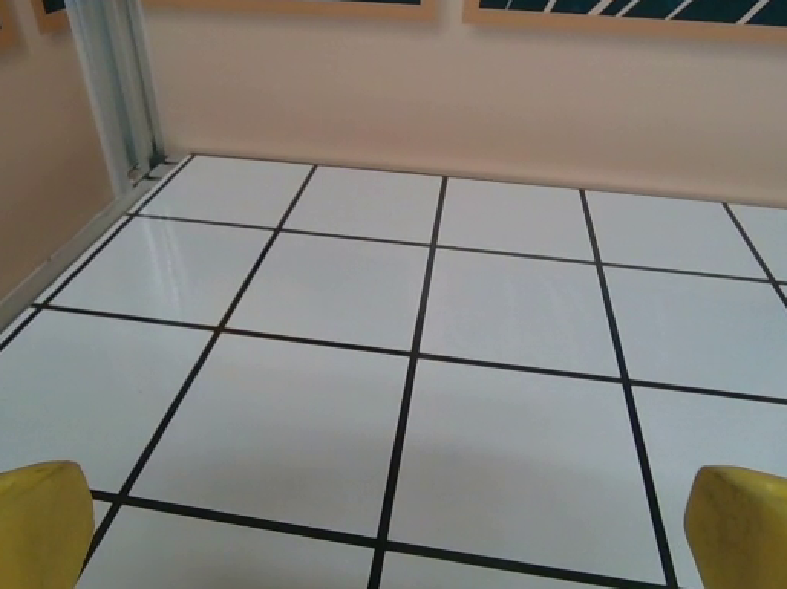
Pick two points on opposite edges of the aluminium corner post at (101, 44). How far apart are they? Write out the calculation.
True size: about 5.3 cm
Edge pixels: (78, 51), (144, 34)
Apparent size = sqrt((144 - 78)^2 + (51 - 34)^2) = 68 px
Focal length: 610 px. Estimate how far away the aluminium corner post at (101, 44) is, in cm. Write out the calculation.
Distance from the camera = focal length * true size / apparent size = 610 * 5.3 / 68 = 47.5 cm
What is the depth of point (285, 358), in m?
0.292
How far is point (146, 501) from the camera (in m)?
0.227
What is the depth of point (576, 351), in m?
0.300
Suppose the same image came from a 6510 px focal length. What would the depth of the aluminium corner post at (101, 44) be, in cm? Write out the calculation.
Distance from the camera = focal length * true size / apparent size = 6510 * 5.3 / 68 = 507.4 cm
